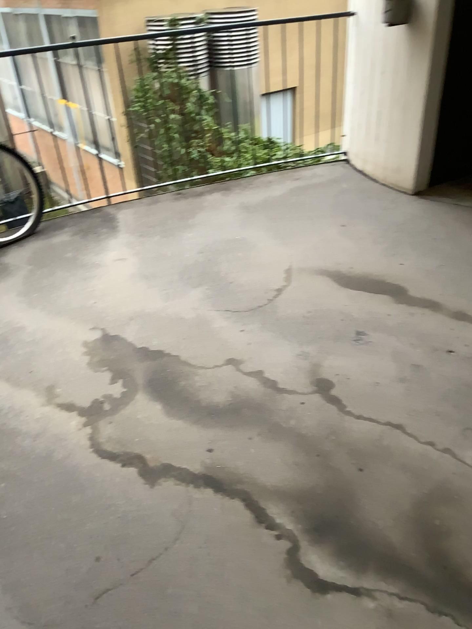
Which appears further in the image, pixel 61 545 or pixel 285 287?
pixel 285 287

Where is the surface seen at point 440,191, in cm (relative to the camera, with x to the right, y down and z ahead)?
(138, -78, 350)

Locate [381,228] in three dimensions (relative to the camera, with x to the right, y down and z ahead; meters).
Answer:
(0.87, -0.47, 3.10)

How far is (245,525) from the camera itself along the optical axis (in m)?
1.50

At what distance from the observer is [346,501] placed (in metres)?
1.55

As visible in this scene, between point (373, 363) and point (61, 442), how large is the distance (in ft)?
3.96

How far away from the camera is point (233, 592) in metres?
1.35

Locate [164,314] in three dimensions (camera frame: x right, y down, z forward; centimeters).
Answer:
(-33, 3, 246)

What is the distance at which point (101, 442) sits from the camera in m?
1.80

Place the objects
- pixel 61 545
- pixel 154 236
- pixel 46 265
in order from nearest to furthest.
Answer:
pixel 61 545 < pixel 46 265 < pixel 154 236

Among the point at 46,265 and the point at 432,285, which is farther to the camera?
the point at 46,265

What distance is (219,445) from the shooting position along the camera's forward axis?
1.77 m

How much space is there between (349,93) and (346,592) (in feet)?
11.9

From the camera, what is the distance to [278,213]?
3377 mm

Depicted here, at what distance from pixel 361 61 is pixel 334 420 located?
9.56 feet

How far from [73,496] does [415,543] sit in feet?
3.32

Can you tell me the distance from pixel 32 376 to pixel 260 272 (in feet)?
4.05

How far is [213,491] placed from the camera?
1.61 meters

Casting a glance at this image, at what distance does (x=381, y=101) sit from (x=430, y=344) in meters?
2.05

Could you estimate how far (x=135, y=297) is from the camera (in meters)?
2.60

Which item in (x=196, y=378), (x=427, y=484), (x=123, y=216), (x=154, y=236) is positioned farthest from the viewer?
(x=123, y=216)

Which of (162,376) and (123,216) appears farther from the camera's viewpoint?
(123,216)

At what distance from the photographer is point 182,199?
3.72 meters
